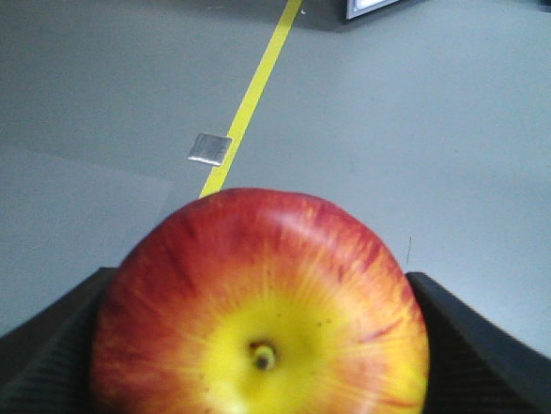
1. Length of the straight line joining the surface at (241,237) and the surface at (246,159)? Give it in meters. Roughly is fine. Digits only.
1.4
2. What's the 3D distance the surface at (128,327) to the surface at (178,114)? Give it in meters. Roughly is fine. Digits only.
1.5
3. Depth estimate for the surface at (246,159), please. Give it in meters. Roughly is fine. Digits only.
1.4
